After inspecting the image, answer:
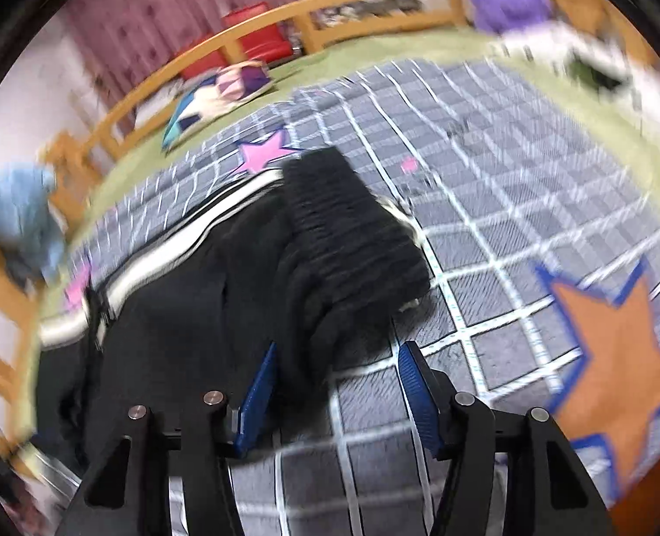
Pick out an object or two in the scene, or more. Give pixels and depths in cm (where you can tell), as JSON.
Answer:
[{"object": "pants", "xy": [180, 321], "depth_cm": 18.0}, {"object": "ribbed black waistband", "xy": [354, 234], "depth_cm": 14.3}, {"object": "orange star", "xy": [612, 342]}]

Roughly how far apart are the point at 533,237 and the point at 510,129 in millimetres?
173

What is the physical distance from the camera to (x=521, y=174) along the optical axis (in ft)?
0.627

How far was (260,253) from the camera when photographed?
0.164 m

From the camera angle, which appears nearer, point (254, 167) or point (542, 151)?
point (542, 151)

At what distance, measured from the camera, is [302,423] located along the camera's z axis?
13.7 cm

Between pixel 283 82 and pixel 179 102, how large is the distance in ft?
1.150

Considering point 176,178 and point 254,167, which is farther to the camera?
point 176,178

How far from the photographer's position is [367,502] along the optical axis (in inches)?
3.95

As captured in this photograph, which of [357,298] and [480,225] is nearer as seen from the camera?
[357,298]

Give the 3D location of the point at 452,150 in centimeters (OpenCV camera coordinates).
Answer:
(12.4, -12.1, 23.7)

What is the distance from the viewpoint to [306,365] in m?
0.127

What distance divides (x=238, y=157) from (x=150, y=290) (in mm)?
240

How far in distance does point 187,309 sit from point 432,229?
194 mm

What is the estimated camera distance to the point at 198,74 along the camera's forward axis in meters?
1.474

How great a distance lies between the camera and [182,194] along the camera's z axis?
1.241 ft

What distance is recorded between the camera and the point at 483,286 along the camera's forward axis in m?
0.148

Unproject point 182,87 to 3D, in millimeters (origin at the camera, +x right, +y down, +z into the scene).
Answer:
(-1084, -1331, 1425)
